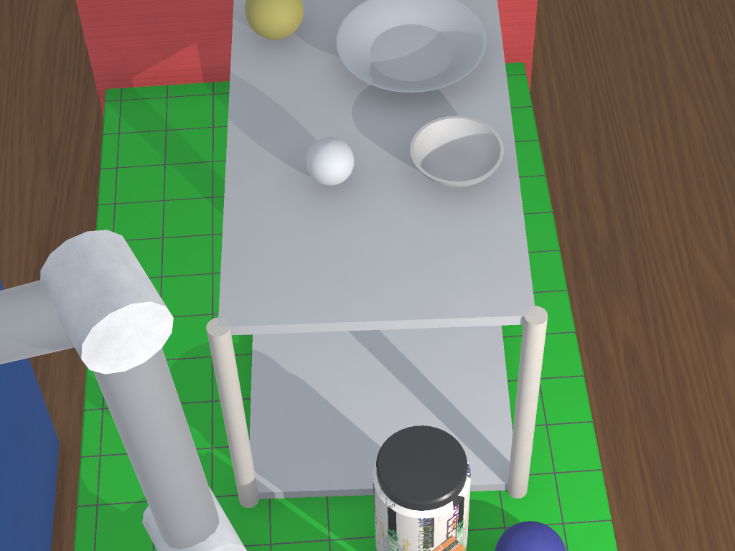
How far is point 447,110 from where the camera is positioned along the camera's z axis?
1.347 metres

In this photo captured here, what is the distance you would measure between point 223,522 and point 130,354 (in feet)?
1.046

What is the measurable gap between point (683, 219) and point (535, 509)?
1.410 metres

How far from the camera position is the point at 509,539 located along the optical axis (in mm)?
1320

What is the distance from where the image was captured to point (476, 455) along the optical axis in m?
1.431

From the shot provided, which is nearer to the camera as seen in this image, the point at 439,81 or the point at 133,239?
the point at 439,81

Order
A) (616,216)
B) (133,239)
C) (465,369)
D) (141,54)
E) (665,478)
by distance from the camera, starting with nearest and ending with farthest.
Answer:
1. (465,369)
2. (133,239)
3. (141,54)
4. (665,478)
5. (616,216)

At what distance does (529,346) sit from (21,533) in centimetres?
115.1

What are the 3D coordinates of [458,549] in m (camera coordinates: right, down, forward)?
(0.075, 0.226, 1.195)

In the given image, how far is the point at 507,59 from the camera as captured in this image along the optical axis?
1789 mm

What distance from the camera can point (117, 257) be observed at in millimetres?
976

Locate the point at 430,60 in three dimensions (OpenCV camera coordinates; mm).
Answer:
(60, -205, 1383)

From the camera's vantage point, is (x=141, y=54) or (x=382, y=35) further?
(x=141, y=54)

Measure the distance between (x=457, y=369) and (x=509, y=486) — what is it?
14.8cm

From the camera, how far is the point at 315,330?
120.5cm

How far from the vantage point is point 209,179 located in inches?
66.40

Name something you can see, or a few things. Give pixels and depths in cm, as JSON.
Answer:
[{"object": "bowl", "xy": [456, 151], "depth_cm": 130.9}, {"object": "ball", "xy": [329, 161], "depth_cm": 126.0}]

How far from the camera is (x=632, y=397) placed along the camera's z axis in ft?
8.080
